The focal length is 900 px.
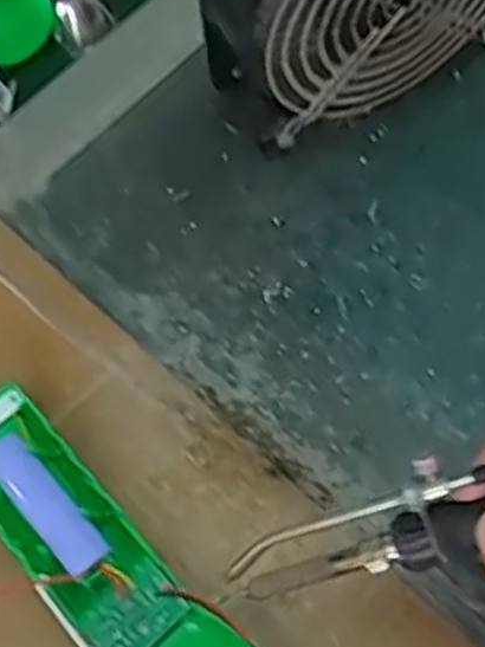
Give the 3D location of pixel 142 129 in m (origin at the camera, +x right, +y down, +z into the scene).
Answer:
(-0.050, -0.096, 0.448)

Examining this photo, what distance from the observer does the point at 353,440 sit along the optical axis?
389 mm

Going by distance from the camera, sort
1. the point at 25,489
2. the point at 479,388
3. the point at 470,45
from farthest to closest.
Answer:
the point at 470,45 > the point at 479,388 > the point at 25,489

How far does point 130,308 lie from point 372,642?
17.8 centimetres

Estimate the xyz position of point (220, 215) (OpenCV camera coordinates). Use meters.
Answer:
(-0.010, -0.052, 0.431)

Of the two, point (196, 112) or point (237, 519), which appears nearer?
point (237, 519)

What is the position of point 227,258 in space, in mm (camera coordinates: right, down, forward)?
(-7, -31, 423)

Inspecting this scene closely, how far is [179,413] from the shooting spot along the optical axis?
15.39 inches

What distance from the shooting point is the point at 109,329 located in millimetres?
407

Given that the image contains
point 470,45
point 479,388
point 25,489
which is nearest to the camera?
point 25,489

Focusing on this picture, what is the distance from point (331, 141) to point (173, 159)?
7.8 centimetres

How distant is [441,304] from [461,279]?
0.015 m

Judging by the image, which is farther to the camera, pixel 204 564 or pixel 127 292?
pixel 127 292

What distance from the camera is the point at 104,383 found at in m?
0.396

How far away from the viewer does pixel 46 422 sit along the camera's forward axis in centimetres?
37.9

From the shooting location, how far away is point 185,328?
41.1 centimetres

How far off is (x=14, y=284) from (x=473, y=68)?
0.248m

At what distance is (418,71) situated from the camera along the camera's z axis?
0.429 meters

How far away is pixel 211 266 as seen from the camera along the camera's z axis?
1.386 ft

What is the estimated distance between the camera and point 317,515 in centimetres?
37.2

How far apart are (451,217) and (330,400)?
0.107m

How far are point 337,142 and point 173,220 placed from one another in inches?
3.52

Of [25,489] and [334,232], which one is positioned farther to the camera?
[334,232]
